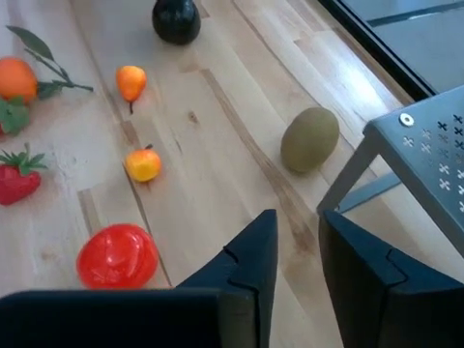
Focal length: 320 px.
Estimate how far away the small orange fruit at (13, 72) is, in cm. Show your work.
Actual size ≈ 3.9 cm
Edge pixels: (12, 97), (15, 57)
Size in pixels = √((15 − 12)² + (97 − 57)²) = 40 px
Depth = focal length × actual size / size in pixels = 320 × 3.9 / 40 = 31.2 cm
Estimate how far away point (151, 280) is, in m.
0.252
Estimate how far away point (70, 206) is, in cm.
27.4
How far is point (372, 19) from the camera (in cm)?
206.2
